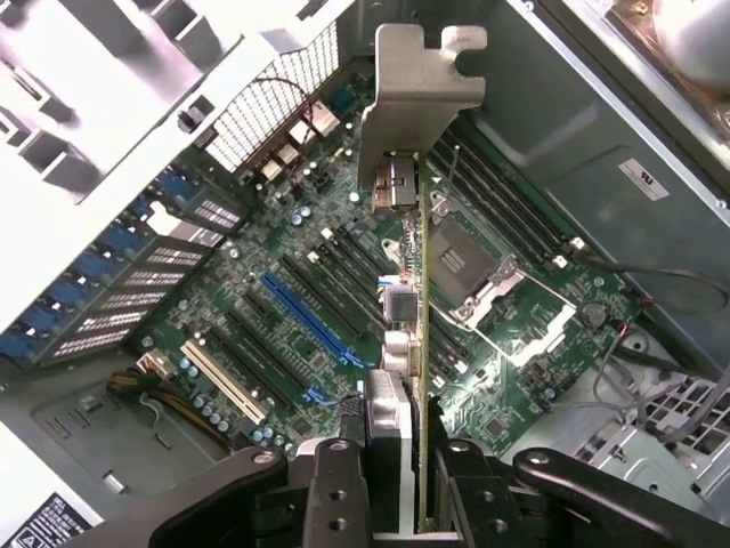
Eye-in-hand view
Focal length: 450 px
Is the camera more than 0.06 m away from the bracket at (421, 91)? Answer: Yes.
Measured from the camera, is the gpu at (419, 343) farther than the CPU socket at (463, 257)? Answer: No.
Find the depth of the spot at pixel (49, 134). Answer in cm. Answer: 34.9 cm.
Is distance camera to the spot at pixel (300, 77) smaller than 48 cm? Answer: Yes.
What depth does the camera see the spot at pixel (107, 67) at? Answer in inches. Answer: 14.8 in.
